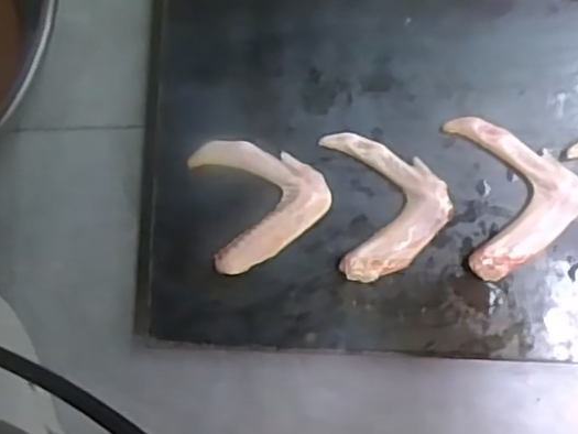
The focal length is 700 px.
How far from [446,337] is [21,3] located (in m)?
0.497

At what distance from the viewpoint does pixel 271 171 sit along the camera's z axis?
53.7 centimetres

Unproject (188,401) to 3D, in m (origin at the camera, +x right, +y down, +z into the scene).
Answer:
(-0.082, 0.151, 0.571)

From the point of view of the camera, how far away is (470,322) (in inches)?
20.70

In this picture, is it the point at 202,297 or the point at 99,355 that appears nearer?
the point at 202,297

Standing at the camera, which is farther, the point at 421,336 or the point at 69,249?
the point at 69,249

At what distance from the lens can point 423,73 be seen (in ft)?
1.821

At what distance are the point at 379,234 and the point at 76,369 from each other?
27.7 centimetres

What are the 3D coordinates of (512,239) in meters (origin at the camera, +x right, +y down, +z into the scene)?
(0.165, 0.017, 0.520)

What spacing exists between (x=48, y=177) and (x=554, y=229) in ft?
1.392

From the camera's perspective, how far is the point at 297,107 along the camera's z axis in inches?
21.61

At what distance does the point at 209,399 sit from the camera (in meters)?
0.573

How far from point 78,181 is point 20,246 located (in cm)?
7.6

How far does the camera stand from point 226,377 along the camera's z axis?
58.0cm

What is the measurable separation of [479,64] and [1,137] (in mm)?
411

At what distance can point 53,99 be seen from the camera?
618mm

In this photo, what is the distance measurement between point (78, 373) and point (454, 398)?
31.3cm

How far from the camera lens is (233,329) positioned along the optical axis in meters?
0.528

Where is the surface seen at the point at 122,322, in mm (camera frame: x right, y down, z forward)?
(-142, 90, 593)

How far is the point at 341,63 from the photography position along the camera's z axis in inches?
21.77

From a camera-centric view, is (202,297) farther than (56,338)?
No
